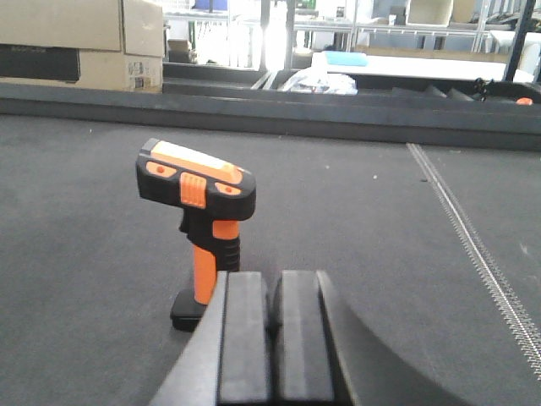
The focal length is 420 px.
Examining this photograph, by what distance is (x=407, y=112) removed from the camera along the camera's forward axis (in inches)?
36.95

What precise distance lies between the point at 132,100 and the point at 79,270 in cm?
59.5

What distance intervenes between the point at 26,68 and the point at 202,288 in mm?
877

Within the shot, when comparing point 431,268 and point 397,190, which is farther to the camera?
point 397,190

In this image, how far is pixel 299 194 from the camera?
0.71 m

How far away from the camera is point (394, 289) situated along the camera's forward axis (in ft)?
1.60

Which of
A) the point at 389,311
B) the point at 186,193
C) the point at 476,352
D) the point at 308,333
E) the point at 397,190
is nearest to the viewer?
the point at 308,333

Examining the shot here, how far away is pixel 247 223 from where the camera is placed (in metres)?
0.61

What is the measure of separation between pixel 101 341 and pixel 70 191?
1.184 ft

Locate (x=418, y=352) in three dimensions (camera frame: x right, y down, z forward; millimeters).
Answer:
(145, 155, 404)

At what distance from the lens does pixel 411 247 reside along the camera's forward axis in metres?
0.57

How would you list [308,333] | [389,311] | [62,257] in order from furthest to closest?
1. [62,257]
2. [389,311]
3. [308,333]

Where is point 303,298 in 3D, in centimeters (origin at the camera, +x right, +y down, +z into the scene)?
(0.9, 2.6, 10.2)

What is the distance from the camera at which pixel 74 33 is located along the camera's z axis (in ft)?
3.15

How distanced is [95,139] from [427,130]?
733 mm

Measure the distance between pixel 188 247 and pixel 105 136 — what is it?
506mm

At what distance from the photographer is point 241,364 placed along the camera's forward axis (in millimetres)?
81

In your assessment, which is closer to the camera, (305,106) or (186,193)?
(186,193)

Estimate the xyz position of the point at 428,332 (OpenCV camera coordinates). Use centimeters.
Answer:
(16.4, 14.5, 42.8)

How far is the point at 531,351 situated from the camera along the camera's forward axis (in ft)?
1.35

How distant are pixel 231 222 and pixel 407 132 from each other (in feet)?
2.29

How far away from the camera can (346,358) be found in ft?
0.26

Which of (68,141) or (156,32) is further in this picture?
(156,32)
